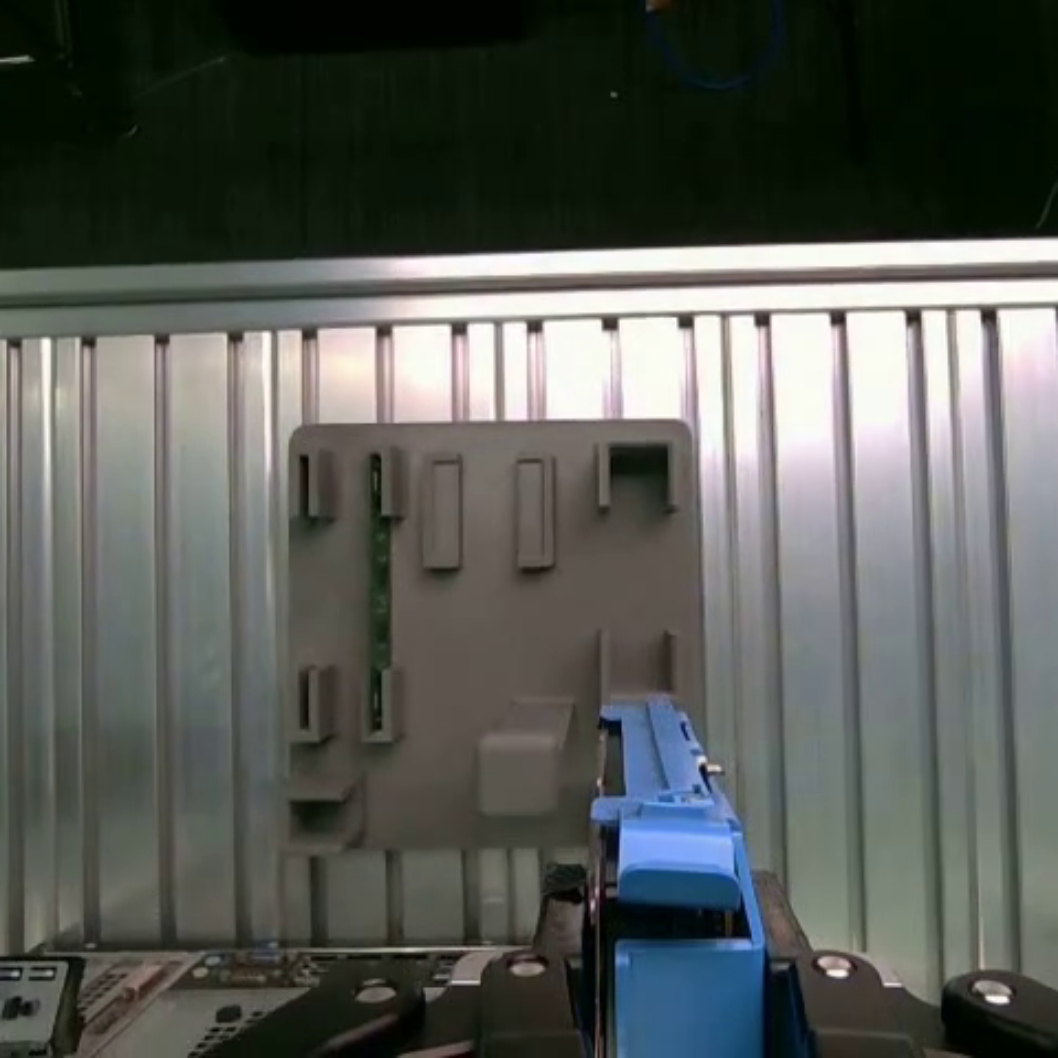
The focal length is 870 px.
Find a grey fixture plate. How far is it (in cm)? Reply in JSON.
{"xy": [490, 574], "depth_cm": 44.2}
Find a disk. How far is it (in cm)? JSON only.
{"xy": [666, 871], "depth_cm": 12.0}
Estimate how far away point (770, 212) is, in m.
1.246
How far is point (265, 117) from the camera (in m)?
1.254
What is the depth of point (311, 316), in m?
0.456
